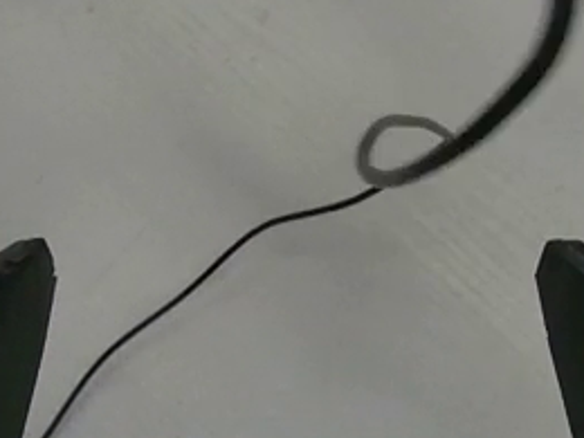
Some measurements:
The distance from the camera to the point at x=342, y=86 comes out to 370 mm.
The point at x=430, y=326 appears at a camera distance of 353 mm.
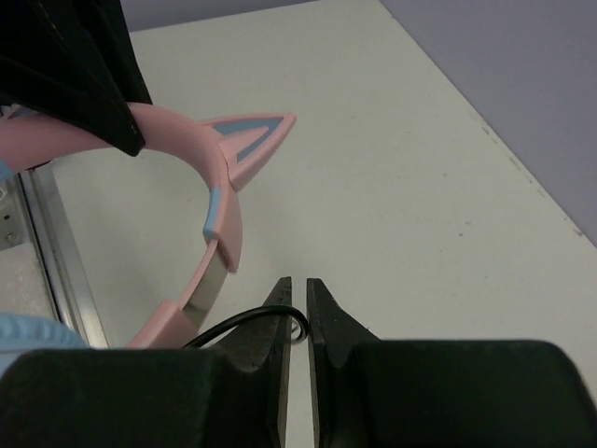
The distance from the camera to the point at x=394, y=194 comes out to 564 mm.
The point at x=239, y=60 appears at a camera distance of 638 mm.
